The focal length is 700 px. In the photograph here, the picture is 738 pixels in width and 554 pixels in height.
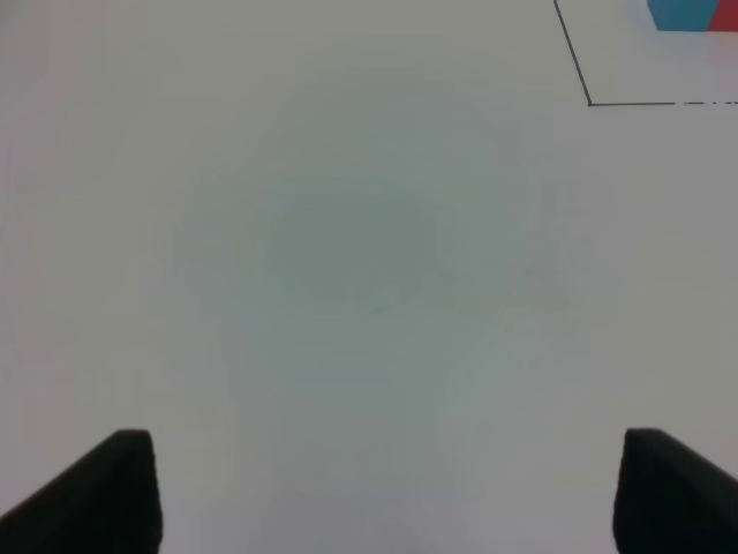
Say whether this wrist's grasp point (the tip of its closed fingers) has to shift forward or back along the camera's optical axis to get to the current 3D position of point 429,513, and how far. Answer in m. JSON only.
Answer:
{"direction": "forward", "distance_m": 0.221}

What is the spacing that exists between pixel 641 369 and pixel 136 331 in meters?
0.285

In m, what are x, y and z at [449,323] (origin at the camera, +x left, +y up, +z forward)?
(-0.043, -0.025, 0.410)

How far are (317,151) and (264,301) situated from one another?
12.8cm

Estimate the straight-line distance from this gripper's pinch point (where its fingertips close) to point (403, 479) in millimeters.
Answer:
241

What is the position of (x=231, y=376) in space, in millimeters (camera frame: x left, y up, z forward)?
(79, -52, 383)

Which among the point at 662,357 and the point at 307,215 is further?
the point at 307,215

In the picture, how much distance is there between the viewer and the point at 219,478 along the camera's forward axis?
350mm

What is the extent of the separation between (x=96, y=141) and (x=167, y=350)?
7.02 inches

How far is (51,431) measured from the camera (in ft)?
1.184

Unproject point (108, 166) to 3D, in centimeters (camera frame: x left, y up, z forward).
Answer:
(17.7, 7.6, 46.9)

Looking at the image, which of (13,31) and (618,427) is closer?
(618,427)

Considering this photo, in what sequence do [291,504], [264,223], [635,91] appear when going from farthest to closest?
[635,91], [264,223], [291,504]

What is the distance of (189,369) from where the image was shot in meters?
0.385

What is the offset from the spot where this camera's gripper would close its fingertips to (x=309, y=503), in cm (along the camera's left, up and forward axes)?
(3.6, -7.9, 22.1)

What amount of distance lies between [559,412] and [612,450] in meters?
0.280

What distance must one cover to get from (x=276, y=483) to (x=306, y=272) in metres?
0.131

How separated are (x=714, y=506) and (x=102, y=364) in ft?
1.155

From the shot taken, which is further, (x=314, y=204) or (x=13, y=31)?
(x=13, y=31)

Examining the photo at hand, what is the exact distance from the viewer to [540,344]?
40.3cm

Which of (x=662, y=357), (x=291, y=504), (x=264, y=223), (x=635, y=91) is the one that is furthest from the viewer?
(x=635, y=91)

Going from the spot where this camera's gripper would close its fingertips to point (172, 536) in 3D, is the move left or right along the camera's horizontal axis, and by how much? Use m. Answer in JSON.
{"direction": "left", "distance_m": 0.032}

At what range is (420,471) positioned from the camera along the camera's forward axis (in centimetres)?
35.7

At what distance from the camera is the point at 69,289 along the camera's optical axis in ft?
1.352

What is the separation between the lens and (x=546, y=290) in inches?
16.77

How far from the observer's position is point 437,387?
38.5 cm

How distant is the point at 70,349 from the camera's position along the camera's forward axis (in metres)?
0.389
